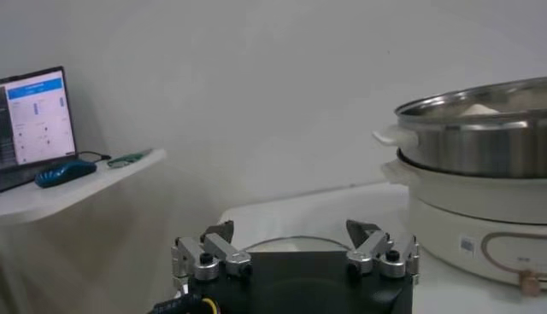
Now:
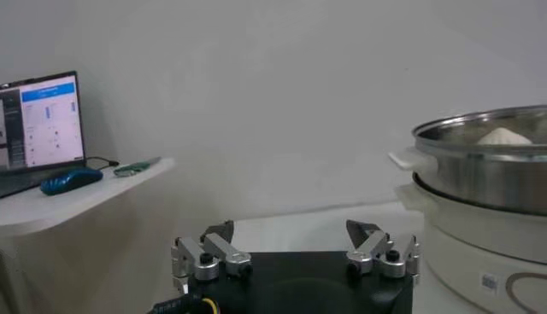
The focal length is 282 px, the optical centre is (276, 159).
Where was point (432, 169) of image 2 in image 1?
[413, 143]
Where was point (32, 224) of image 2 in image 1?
[32, 213]
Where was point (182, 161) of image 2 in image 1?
[174, 153]
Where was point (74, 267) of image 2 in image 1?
[72, 263]
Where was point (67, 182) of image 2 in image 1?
[62, 173]
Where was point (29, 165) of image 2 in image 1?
[20, 162]
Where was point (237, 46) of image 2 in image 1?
[223, 36]
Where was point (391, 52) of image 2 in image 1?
[374, 36]
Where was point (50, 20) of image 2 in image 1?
[32, 14]
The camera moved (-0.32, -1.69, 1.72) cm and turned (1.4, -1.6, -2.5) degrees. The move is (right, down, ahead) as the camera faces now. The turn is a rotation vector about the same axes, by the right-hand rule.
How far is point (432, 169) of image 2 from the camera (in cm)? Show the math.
In image 1: (413, 143)
Lens distortion: small
With the camera's turn undone = (413, 143) rotated by (-1.4, 1.6, 2.5) degrees = (423, 156)
Parallax in y = 156 - 169 = -13 px
Pixels from centre = 156 - 159 = -3 px
Depth = (focal length * move down - pixels from centre * move ahead) / parallax = (282 * (-1.69) - (-3) * 1.72) / (-13) = (-476.58 - (-5.16)) / (-13) = -471.42 / (-13) = 36.3 cm
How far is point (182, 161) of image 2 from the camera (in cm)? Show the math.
In image 1: (174, 153)
Lens distortion: small
With the camera's turn undone = (174, 153) rotated by (-1.4, 1.6, 2.5) degrees = (183, 156)
Parallax in y = 156 - 161 = -5 px, too small to triangulate
Depth by eye: about 76.8 cm
